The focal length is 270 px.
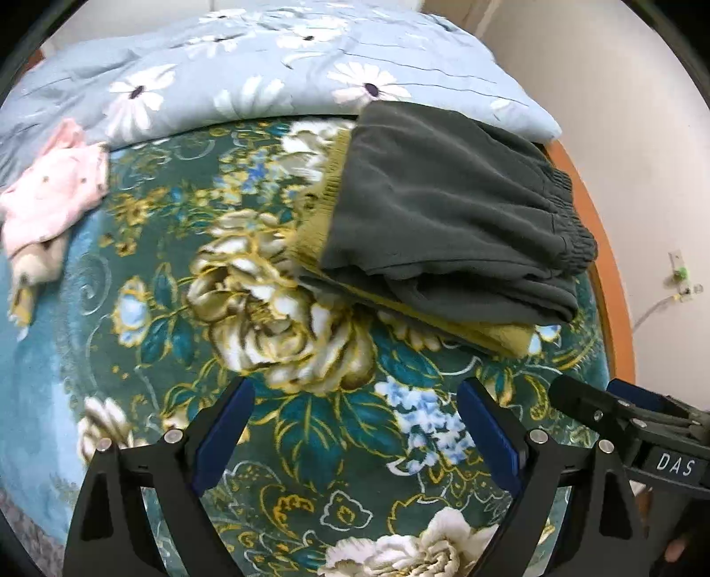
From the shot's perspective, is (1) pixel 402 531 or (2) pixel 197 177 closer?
(1) pixel 402 531

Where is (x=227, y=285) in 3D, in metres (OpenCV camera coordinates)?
(-0.141, -0.018, 0.280)

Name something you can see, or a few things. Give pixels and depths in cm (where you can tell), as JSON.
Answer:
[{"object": "floral blanket", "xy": [306, 412], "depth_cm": 25.4}, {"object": "pale blue daisy-print quilt", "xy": [249, 75]}, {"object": "folded olive-green garment", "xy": [501, 334], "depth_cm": 22.3}, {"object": "crumpled pink garment", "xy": [53, 195]}]

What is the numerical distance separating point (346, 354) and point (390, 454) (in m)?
0.117

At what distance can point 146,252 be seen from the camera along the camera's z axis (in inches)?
10.98

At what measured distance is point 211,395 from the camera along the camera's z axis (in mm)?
246

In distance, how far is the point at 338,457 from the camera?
0.245 meters

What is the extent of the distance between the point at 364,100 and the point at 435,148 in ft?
0.797

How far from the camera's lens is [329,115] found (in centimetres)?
37.5

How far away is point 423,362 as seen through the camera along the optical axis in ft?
0.937

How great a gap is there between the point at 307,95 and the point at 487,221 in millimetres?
344

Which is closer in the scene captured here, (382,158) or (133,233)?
(382,158)

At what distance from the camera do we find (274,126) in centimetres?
35.7

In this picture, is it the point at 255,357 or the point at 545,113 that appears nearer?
the point at 255,357

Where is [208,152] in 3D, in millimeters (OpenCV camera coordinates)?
(-224, -229, 331)

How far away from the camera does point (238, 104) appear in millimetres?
317

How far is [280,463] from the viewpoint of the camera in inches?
9.23

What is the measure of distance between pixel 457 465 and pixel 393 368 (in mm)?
140
